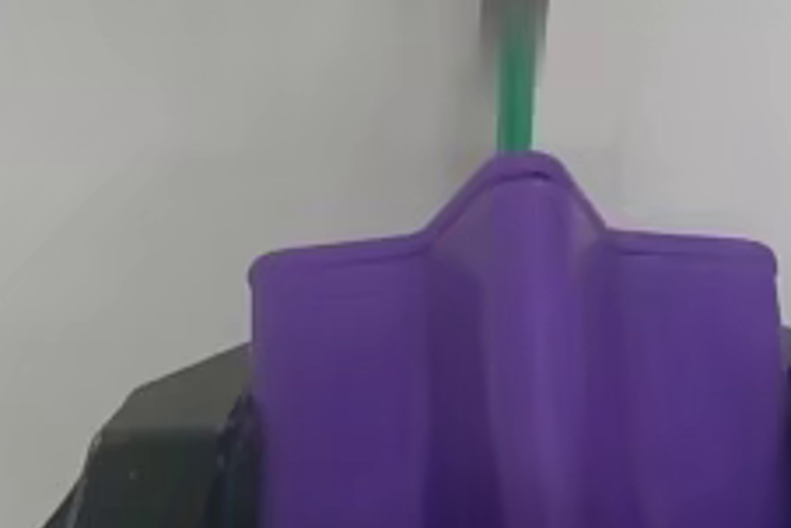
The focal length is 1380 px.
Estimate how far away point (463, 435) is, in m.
0.07
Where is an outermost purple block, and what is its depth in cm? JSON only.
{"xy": [516, 396], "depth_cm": 7.3}
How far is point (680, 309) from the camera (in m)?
0.08
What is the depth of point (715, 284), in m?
0.08
